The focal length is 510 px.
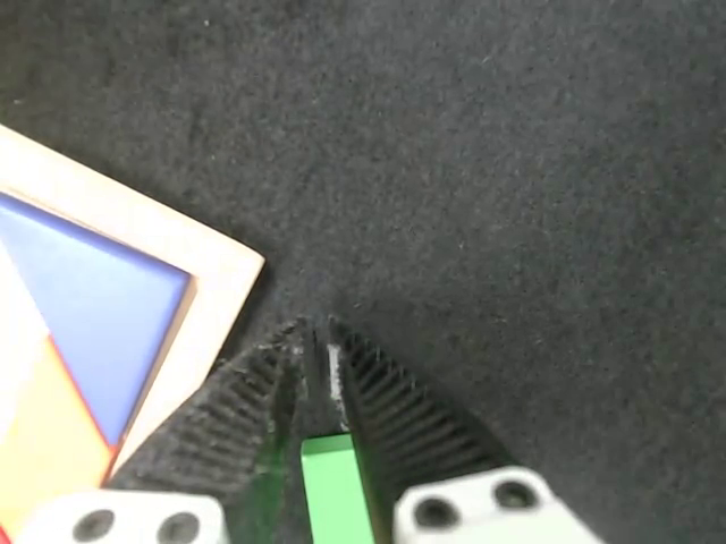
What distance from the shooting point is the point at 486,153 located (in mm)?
126

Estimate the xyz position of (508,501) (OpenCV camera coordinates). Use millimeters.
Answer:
(23, 36, 78)

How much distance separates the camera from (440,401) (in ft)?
0.329

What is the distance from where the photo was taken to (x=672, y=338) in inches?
5.50

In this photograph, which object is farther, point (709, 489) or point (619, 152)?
point (709, 489)

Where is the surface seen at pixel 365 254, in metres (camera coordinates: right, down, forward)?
(0.002, -0.003, 0.131)

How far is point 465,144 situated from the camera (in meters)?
0.125

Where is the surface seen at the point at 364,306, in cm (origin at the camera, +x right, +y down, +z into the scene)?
(0.2, 1.1, 13.4)

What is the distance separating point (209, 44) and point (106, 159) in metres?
0.036

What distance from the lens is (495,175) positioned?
0.417 ft

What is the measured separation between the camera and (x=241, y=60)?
0.118 meters

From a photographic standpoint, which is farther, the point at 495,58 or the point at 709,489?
the point at 709,489

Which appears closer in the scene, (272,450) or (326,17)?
(272,450)

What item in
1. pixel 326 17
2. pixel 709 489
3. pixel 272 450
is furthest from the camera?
pixel 709 489

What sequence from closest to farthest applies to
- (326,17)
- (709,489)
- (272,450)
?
(272,450) → (326,17) → (709,489)

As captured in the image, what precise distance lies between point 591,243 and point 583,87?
3.8cm

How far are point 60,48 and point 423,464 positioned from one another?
0.382 ft

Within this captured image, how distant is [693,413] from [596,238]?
61 millimetres

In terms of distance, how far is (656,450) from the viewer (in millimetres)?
148

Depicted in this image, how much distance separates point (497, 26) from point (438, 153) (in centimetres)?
3.1

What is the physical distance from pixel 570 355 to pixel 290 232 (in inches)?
3.21

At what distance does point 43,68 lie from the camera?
0.117m

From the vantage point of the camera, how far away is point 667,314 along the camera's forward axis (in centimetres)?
13.8
